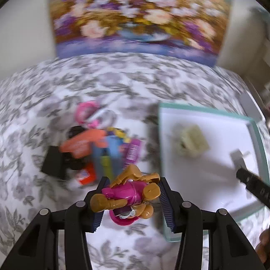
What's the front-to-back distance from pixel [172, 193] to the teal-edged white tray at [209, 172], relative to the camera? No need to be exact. Relative to pixel [172, 193], the teal-edged white tray at [209, 172] is further back by 0.12 m.
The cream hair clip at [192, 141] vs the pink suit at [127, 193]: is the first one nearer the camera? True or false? false
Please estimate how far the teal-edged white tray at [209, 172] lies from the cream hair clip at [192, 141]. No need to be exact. The distance separating the teal-edged white tray at [209, 172] and the cream hair clip at [192, 141] is roughly 0.07 m.
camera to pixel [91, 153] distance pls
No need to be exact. The depth of pixel [91, 153] is 0.17 m.
